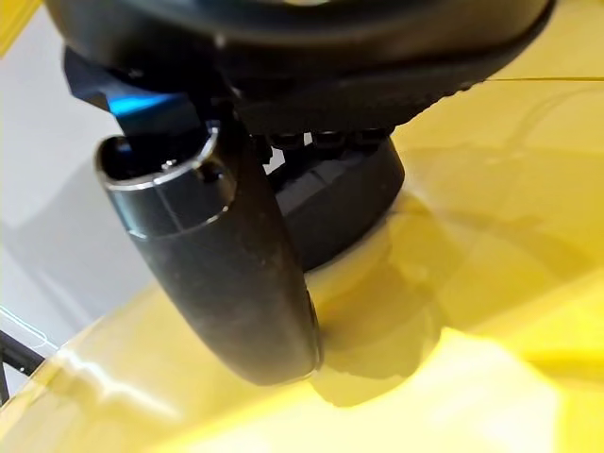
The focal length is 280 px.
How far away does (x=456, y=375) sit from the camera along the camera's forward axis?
0.10 m

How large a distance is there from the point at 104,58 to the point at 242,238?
1.57 inches

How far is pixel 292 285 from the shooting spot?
0.07m

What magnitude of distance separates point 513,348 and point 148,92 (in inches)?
5.09

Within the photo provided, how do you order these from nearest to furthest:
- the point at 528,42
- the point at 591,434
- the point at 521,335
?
the point at 528,42 < the point at 591,434 < the point at 521,335

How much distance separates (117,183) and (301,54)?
40 millimetres

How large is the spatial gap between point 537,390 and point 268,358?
0.08 m

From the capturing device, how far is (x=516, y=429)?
82 millimetres

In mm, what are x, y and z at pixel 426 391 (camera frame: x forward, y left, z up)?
(103, -45, -56)

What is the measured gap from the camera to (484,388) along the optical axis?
0.10m

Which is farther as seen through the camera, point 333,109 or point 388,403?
point 388,403

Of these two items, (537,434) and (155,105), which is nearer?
(155,105)

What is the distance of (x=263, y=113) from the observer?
6.0 centimetres

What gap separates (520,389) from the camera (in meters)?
0.09

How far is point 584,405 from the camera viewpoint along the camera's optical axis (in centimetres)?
7.8

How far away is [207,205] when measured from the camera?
54 mm

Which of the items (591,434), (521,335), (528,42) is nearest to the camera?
(528,42)

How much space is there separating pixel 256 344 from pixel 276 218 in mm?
35

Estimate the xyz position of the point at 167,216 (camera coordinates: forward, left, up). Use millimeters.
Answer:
(54, 25, 3)

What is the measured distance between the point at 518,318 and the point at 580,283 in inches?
0.96

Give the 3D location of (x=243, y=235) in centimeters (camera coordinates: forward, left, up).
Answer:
(6.0, 1.2, 0.0)

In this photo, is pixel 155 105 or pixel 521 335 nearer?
pixel 155 105

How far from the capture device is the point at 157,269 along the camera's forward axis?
62 millimetres
